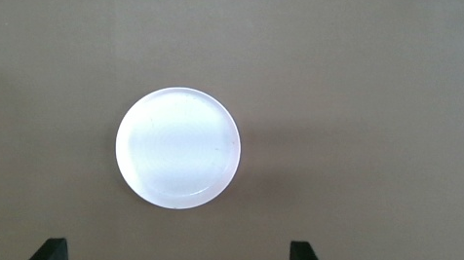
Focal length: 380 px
**Could you tell me whether the plate at 178,139 would fit into a gap 8 centimetres wide? Answer in JSON.**
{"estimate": false}

**Report the depth value at the plate at 178,139. Give it in centimetres. Answer in JSON.**
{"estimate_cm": 57.6}

